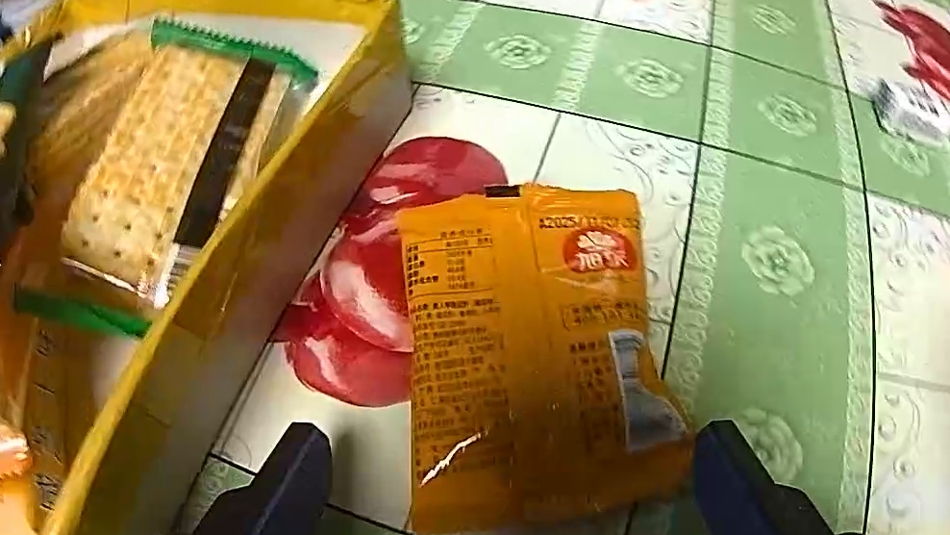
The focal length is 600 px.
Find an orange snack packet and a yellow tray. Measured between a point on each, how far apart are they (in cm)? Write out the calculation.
Orange snack packet: pixel (541, 407), depth ≈ 12.1 cm
Yellow tray: pixel (136, 464), depth ≈ 9.1 cm
Offset across the image ≈ 7.7 cm
Depth offset = 12.1 - 9.1 = 3.0 cm
Distance = √(offset across the image² + depth offset²) = √(7.7² + 3.0²) = 8.3 cm
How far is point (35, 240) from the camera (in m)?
0.113
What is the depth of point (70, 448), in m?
0.117
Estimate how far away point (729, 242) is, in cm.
16.1
